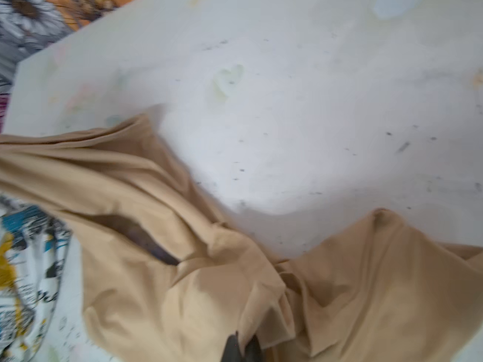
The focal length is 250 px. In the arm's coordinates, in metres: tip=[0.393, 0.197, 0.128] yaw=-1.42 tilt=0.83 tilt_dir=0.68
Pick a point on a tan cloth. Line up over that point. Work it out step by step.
Tan cloth: at (368, 311)
Going straight down, the gripper lands at: (301, 312)
Gap right in the image ≈ 0.041 m
Gap up in the image ≈ 0.004 m
Image right, in the arm's axes = (cos(yaw), sin(yaw)) = (cos(-1.42), sin(-1.42)) = (0.150, -0.989)
Image up, in the arm's axes = (-sin(yaw), cos(yaw)) = (0.989, 0.150)
Move = gap right * image right + gap up * image up = 0.041 * (0.150, -0.989) + 0.004 * (0.989, 0.150) = (0.010, -0.040) m
Goal = tip + move = (0.393, 0.197) + (0.010, -0.040) = (0.403, 0.157) m
Distance to move = sqrt(0.010^2 + (-0.040)^2) = 0.041 m
Lined up already (within 0.02 m)? 0.041 >= 0.02, so no
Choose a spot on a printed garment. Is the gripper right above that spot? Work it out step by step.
Printed garment: at (13, 241)
Going straight down, the gripper lands at: (301, 312)
Gap right in the image ≈ -0.401 m
Gap up in the image ≈ 0.064 m
Image right, in the arm's axes = (cos(yaw), sin(yaw)) = (cos(-1.42), sin(-1.42)) = (0.150, -0.989)
Image up, in the arm's axes = (-sin(yaw), cos(yaw)) = (0.989, 0.150)
Move = gap right * image right + gap up * image up = -0.401 * (0.150, -0.989) + 0.064 * (0.989, 0.150) = (0.003, 0.406) m
Goal = tip + move = (0.393, 0.197) + (0.003, 0.406) = (0.396, 0.603) m
Distance to move = sqrt(0.003^2 + 0.406^2) = 0.406 m
Lined up (within 0.02 m)? 0.406 >= 0.02, so no
